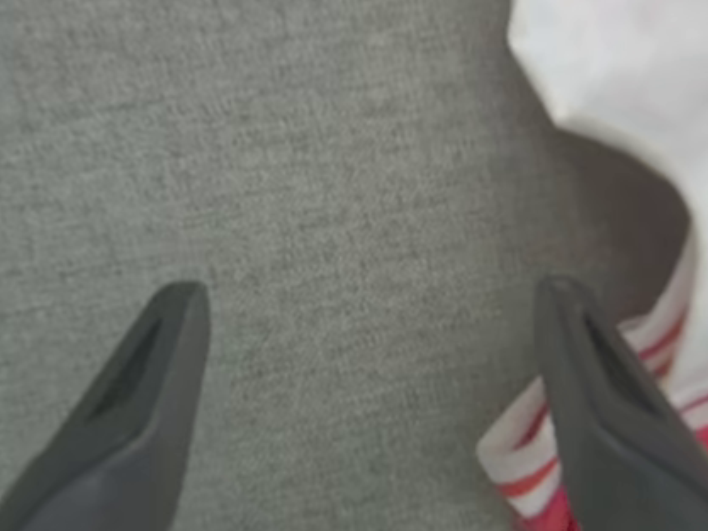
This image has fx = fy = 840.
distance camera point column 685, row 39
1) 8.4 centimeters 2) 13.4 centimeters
2
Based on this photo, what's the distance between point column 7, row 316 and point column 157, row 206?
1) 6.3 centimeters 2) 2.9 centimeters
2
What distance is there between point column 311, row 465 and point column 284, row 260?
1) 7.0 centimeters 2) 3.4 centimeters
2
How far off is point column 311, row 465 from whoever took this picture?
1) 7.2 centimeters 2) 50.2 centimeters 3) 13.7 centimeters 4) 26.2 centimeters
3
